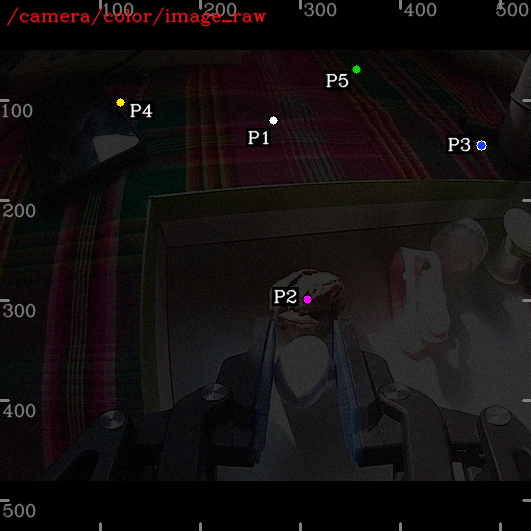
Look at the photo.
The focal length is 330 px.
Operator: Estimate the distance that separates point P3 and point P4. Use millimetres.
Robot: 305
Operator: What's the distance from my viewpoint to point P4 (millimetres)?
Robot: 229
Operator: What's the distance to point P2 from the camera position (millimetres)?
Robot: 120
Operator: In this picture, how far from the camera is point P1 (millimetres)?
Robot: 219
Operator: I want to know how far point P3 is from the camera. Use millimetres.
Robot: 230
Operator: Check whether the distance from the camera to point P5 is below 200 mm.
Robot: no
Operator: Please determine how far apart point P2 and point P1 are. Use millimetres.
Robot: 151
